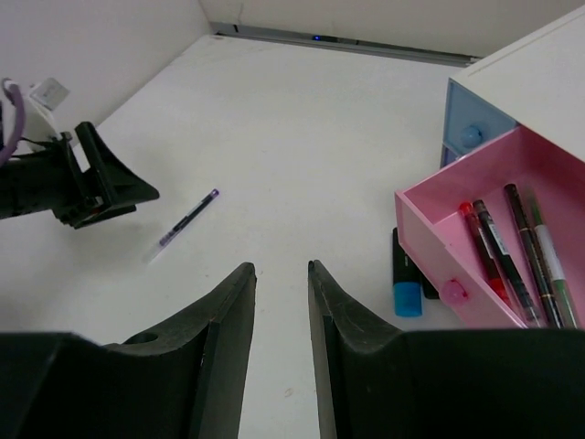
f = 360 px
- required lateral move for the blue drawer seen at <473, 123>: right
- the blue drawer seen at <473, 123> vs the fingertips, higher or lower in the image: higher
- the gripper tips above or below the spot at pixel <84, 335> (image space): above
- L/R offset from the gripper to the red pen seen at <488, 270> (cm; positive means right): +16
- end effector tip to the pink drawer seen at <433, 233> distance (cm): 14
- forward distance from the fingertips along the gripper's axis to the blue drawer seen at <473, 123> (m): 0.19
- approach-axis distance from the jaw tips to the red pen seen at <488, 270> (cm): 7
